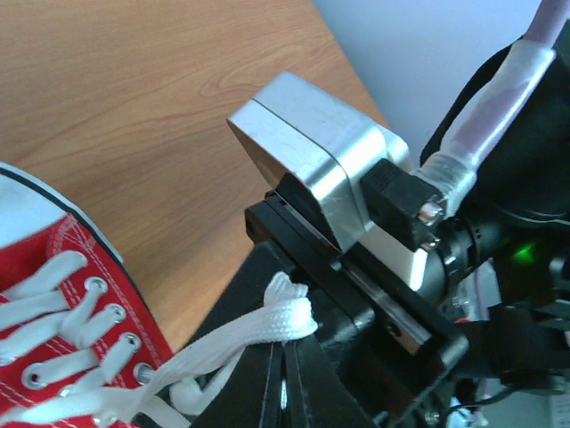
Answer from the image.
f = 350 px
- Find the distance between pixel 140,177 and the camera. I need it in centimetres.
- about 25.0 cm
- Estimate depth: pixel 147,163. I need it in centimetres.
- about 25.8 cm
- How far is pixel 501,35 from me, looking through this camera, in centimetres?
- about 50.0 cm
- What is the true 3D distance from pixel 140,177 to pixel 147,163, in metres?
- about 0.014 m
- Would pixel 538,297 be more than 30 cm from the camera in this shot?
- no
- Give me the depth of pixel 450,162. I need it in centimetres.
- about 8.4 cm
